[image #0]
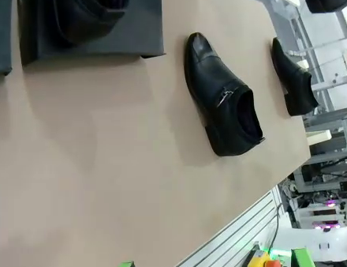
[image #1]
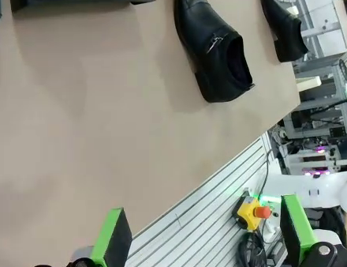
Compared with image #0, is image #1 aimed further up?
no
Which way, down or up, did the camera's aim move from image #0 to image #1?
down
